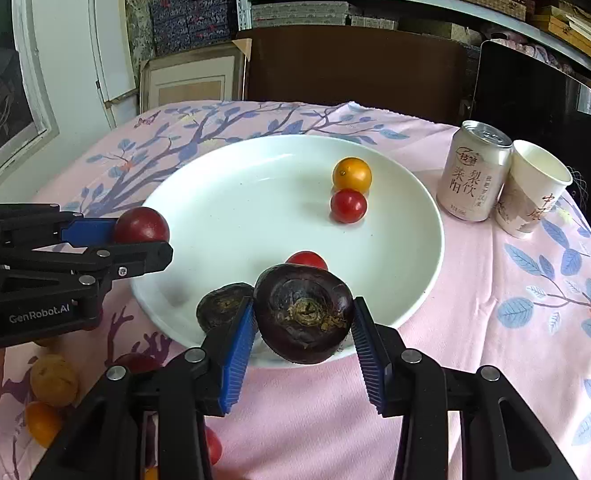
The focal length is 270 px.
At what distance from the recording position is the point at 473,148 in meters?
0.192

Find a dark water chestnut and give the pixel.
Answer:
[304, 312]

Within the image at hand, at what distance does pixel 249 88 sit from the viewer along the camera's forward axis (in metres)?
1.001

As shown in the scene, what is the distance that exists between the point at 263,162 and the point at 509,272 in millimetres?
275

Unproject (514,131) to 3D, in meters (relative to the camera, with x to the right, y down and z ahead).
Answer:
(0.731, -0.364, 0.644)

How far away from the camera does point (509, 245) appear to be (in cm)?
20.7

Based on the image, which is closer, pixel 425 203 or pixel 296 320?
pixel 296 320

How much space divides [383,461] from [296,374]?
7.7 centimetres

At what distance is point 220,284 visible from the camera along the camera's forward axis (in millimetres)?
198

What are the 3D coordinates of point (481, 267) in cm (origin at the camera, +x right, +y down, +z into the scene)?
(16.0, 2.5, 19.5)

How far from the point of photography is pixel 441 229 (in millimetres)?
183

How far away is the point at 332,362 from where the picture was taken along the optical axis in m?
0.156

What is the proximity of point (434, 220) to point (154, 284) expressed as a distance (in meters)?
0.215

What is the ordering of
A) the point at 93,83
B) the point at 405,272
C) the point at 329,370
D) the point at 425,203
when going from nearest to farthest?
the point at 329,370, the point at 405,272, the point at 425,203, the point at 93,83

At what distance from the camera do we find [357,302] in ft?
0.369

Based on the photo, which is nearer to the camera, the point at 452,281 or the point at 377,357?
the point at 377,357

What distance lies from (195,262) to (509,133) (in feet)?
3.245

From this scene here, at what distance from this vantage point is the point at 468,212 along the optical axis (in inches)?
8.99
